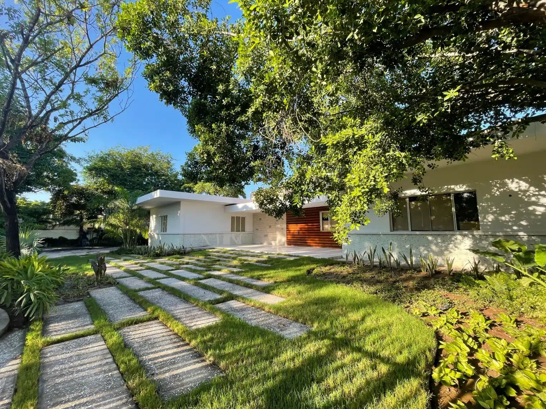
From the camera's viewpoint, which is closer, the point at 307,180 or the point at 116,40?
the point at 307,180

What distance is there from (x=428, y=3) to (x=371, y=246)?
23.1 feet

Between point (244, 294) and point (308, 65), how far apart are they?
13.5 feet

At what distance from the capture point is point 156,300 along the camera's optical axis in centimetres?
448

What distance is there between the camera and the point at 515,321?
3036 mm

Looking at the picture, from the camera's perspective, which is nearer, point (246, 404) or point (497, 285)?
point (246, 404)

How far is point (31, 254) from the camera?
5.04 meters

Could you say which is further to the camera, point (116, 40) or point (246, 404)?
point (116, 40)

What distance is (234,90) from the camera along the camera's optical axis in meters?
5.65

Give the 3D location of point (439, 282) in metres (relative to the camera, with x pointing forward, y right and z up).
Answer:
(4.95, 3.38, -1.59)

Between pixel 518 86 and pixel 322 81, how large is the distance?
113 inches

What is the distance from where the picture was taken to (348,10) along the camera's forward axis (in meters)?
2.66

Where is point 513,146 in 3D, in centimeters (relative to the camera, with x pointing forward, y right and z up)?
(529, 519, 126)

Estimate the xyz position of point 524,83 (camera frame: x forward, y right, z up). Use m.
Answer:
(3.18, 3.26, 1.58)

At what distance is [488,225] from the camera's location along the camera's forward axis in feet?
20.6

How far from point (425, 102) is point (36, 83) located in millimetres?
8653

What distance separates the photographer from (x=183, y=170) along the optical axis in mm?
6927

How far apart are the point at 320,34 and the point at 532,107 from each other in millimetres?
3472

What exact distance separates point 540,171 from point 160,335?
8472 mm

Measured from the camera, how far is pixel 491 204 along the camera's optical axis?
6.27 meters

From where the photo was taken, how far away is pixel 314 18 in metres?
2.92

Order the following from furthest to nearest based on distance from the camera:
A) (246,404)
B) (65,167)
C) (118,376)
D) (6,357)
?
(65,167) > (6,357) > (118,376) > (246,404)

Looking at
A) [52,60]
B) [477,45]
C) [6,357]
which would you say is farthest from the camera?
[52,60]
